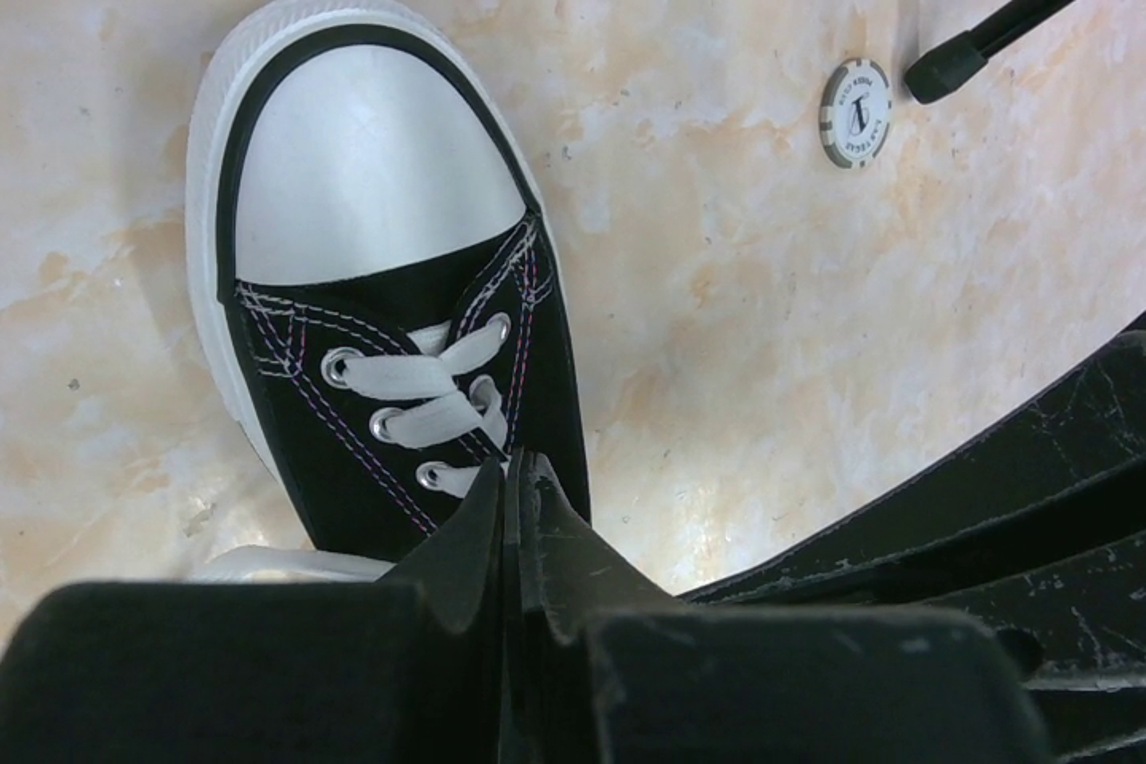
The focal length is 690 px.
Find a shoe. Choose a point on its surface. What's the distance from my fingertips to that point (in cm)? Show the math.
Where the fingertips would meet: at (517, 471), depth ≈ 14.9 cm
Shoe: at (378, 279), depth ≈ 14.4 cm
Forward = object depth - fingertip depth = 14.4 - 14.9 = -0.5 cm
Right of the fingertips ≈ -2.9 cm
Down from the fingertips ≈ -4.1 cm
Distance = √(forward² + right² + down²) = √((-0.5)² + (-2.9)² + (-4.1)²) = 5.0 cm
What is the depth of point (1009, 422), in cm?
12.7
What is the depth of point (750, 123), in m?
0.240
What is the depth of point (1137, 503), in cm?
11.2
